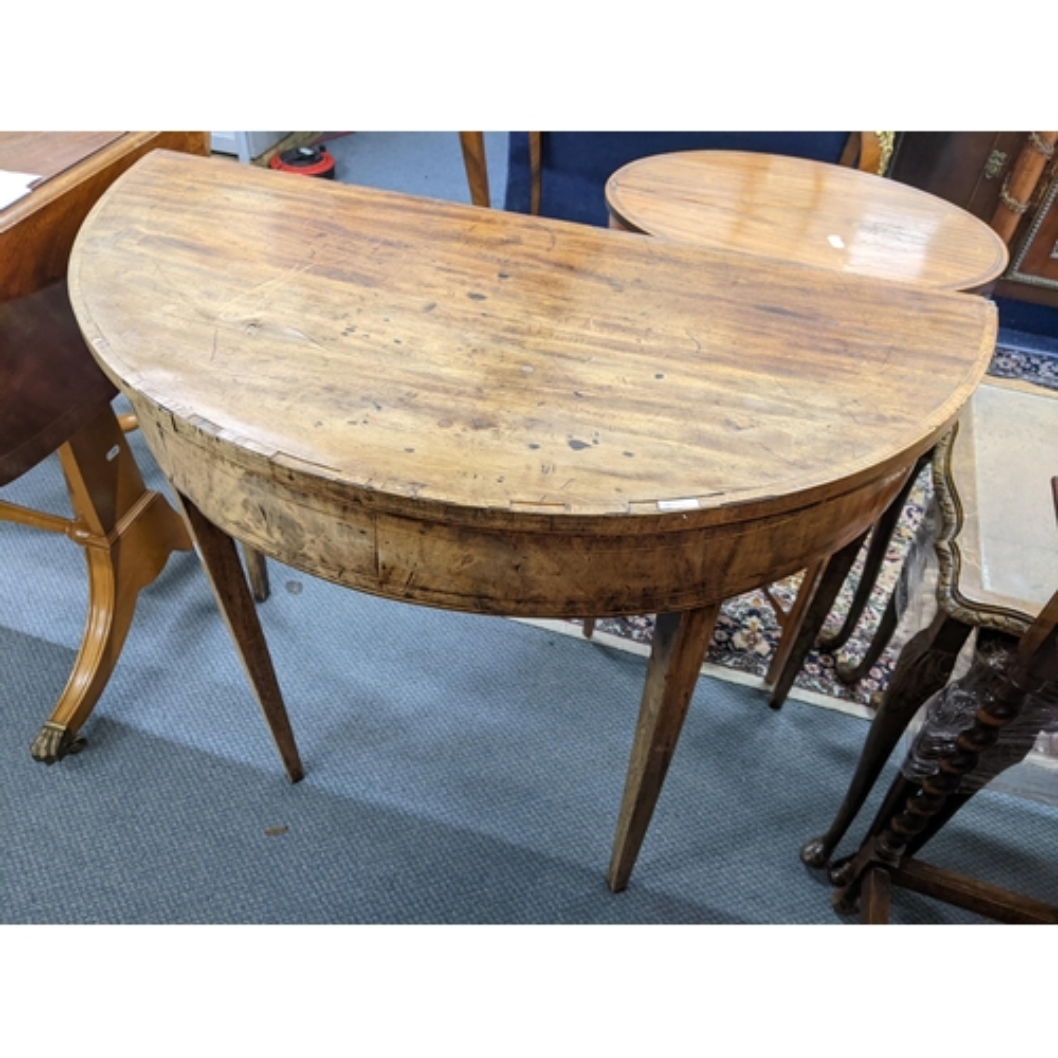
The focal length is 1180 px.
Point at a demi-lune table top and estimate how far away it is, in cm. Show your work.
Pixel: (508, 407)
Endpoints: (83, 331), (908, 470)
Apparent size = √((908 - 83)² + (470 - 331)²) = 837 px
Physical size ≈ 80.0 cm
Distance = focal length × physical size / apparent size = 1180 × 80.0 / 837 = 112.8 cm
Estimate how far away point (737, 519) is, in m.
1.041
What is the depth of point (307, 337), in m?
1.157
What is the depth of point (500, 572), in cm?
106.5
